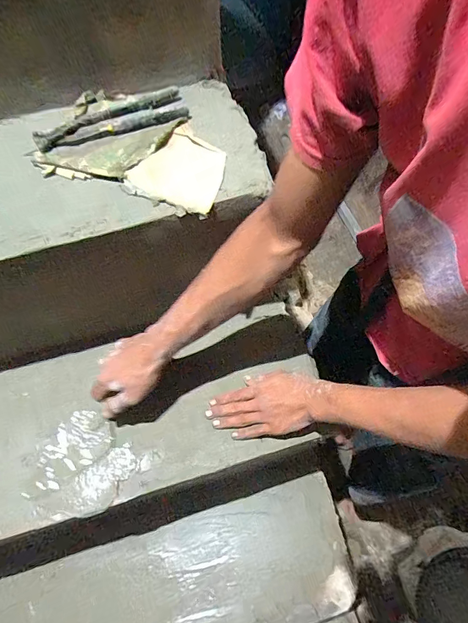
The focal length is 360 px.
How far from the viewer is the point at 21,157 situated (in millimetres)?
529

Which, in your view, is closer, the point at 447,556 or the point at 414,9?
the point at 414,9

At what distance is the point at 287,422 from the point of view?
20.86 inches

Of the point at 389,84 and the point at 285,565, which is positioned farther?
the point at 285,565

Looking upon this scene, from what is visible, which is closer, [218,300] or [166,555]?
[218,300]

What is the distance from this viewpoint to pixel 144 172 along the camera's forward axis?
49.4 cm

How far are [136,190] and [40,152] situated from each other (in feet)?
0.546

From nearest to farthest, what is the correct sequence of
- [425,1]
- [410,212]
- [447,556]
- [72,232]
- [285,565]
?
[425,1], [410,212], [72,232], [285,565], [447,556]

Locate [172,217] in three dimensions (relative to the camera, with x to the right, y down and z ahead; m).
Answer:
(-0.079, -0.118, 0.466)

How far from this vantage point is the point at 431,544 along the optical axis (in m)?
1.088

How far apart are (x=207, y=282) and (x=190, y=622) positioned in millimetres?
632

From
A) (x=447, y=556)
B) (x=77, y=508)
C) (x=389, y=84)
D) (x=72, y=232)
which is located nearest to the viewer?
(x=389, y=84)

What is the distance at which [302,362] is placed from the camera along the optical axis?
0.646 meters

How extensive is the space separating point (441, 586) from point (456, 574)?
0.061 meters

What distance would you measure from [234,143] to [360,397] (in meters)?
0.393

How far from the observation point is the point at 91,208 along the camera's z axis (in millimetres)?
475

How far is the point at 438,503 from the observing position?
1.140 meters

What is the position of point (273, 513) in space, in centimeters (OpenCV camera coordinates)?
(8.1, 41.7, 70.1)

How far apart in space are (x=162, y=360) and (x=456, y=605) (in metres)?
1.185

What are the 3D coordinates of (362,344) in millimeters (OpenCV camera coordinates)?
(234, 63, 645)

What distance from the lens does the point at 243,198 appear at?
0.474m

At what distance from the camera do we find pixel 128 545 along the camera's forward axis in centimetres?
68.6

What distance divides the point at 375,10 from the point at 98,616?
3.006 ft
